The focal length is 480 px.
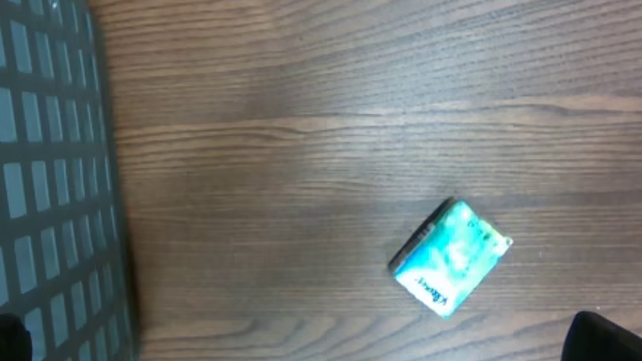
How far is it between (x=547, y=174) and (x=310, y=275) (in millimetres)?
195

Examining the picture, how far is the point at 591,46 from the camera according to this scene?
0.358m

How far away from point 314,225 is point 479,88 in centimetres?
16.2

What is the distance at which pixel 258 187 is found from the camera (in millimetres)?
374

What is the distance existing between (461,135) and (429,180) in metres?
0.041

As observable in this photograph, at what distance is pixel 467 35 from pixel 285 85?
0.140 meters

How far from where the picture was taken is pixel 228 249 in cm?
37.9

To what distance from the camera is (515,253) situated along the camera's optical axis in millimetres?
373

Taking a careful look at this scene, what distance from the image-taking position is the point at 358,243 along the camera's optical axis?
1.232 feet

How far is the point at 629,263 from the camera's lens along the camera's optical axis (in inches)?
14.61

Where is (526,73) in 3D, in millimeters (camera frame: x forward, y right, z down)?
(361, 150, -79)

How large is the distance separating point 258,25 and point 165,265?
0.677ft

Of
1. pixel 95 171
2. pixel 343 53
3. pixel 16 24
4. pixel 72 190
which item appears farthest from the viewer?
pixel 343 53

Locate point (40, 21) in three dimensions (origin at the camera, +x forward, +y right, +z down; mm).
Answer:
(249, -156, -88)

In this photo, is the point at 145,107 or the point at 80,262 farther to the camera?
the point at 145,107

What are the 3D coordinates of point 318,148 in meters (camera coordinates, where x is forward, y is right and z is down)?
(0.370, -0.002, -0.025)

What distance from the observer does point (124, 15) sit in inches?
14.33

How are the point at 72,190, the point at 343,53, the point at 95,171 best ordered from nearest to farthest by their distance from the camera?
the point at 72,190
the point at 95,171
the point at 343,53

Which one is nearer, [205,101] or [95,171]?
[95,171]

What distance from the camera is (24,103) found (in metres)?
0.221

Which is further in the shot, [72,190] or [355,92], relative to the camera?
[355,92]

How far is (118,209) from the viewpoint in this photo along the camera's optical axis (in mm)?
355

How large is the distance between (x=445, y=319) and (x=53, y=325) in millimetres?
336
